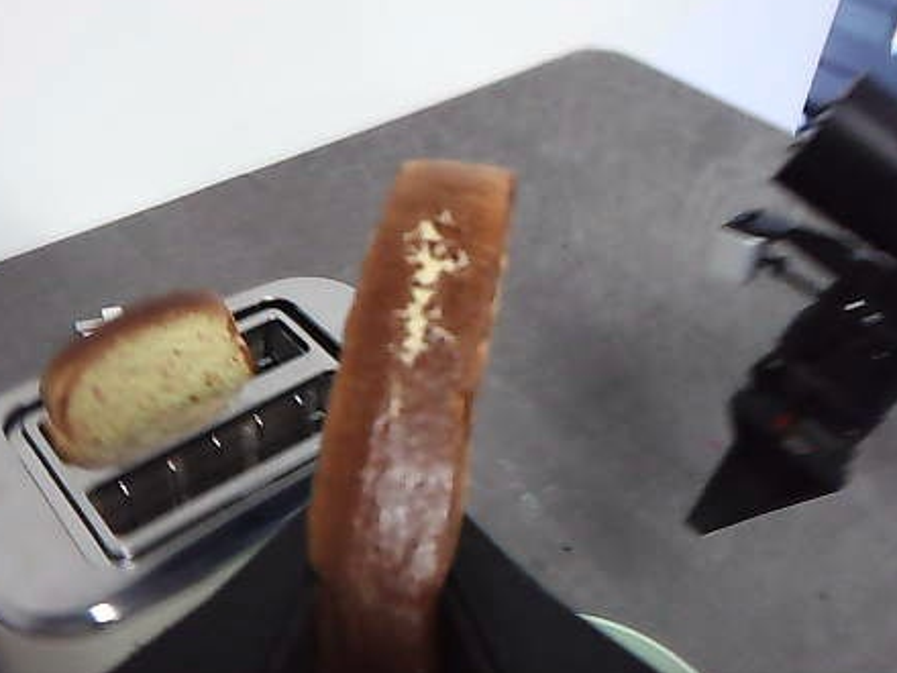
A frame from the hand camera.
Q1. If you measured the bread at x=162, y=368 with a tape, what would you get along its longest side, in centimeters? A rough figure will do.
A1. 10 centimeters

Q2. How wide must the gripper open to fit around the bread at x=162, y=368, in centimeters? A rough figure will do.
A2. 7 centimeters

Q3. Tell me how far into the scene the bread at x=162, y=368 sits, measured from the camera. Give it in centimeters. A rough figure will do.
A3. 46 centimeters

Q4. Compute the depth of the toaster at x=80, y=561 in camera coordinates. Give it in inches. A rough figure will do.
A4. 16 inches

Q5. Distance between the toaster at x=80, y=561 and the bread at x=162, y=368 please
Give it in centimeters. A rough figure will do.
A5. 10 centimeters

